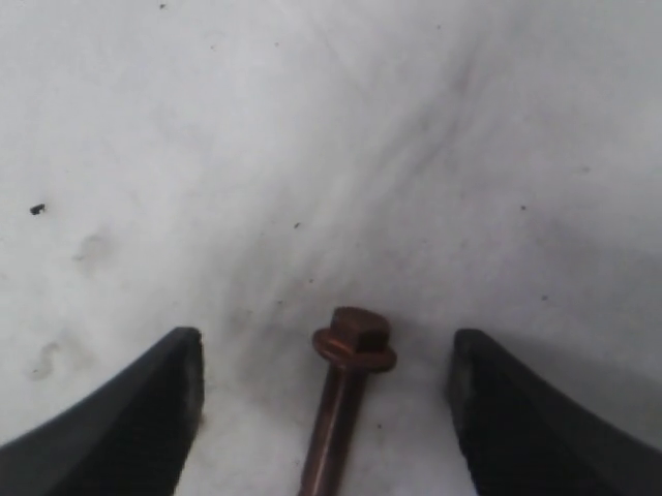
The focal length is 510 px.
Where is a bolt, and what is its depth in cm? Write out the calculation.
Pixel: (340, 424)
Edge pixels: (343, 473), (358, 308)
Apparent size = sqrt((358 - 343)**2 + (473 - 308)**2) = 166 px
True size ~ 4.3 cm
Distance from the camera = focal length * true size / apparent size = 510 * 4.3 / 166 = 13.2 cm
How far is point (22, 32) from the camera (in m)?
0.153
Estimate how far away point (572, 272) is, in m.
0.121
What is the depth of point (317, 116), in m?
0.134
